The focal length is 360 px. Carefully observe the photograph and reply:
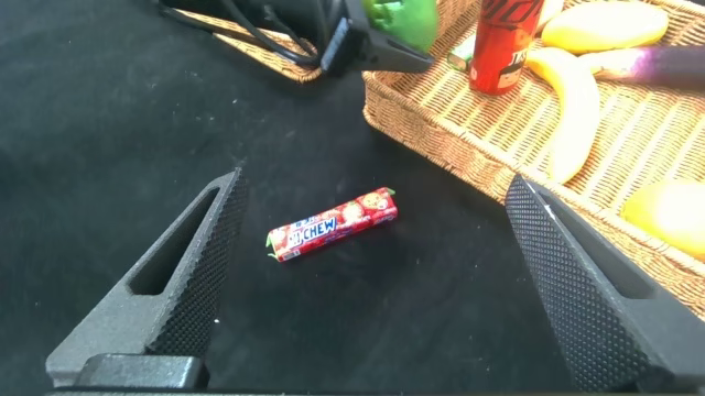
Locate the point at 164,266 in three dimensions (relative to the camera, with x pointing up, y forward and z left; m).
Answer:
(-0.016, 0.088, 0.046)

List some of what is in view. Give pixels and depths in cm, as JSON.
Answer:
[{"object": "candy stick", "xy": [329, 223], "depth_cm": 34.8}]

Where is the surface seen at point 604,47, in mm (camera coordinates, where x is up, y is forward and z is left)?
(181, 415, -298)

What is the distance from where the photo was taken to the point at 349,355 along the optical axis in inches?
12.26

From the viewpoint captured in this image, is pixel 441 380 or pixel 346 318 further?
pixel 346 318

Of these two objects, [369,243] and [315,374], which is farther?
[369,243]

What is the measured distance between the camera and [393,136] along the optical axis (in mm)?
414

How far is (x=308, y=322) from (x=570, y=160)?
11.53 inches

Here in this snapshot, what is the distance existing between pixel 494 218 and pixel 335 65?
0.223 meters

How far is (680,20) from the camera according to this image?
1.358ft

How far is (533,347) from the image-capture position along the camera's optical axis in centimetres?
30.8

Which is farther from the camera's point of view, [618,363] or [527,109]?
[527,109]

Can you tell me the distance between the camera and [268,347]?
0.318 m

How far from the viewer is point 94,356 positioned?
0.065m

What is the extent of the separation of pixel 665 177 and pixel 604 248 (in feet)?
1.264

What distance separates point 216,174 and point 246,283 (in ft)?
0.448

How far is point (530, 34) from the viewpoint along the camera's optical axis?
350 millimetres

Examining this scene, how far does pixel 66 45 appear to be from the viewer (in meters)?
0.536
